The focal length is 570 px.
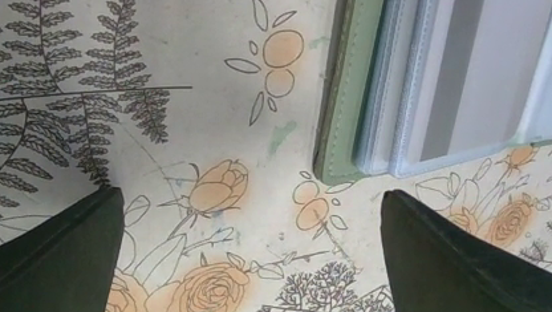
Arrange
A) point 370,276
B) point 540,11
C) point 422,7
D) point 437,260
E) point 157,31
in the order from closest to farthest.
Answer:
point 437,260, point 157,31, point 422,7, point 540,11, point 370,276

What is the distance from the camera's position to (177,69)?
0.468 feet

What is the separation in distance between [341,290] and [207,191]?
0.080 meters

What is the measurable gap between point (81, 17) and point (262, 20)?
46 millimetres

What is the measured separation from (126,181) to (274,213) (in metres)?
0.052

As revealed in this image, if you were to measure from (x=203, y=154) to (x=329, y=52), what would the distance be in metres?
0.047

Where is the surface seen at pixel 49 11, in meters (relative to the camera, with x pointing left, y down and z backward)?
(0.049, -0.031, -0.121)

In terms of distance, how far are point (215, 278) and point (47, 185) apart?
0.214ft

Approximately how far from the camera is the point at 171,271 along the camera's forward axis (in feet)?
0.564

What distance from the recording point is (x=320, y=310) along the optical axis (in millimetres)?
217

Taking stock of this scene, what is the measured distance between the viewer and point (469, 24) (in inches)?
6.69

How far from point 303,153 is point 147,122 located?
0.172 feet

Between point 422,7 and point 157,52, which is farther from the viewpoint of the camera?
point 422,7

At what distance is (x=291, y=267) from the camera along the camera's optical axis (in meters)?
0.198

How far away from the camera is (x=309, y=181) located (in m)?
0.184

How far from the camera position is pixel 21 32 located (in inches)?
4.72

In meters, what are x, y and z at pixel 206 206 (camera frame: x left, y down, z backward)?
(0.020, 0.015, -0.167)

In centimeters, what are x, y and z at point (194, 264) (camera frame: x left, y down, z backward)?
(2.5, 3.3, -17.5)

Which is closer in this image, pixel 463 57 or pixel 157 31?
pixel 157 31

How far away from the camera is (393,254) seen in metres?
0.140

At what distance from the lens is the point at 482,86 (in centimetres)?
18.7

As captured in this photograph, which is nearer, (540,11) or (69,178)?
(69,178)

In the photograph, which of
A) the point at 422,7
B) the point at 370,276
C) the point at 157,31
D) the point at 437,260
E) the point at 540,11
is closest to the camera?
the point at 437,260
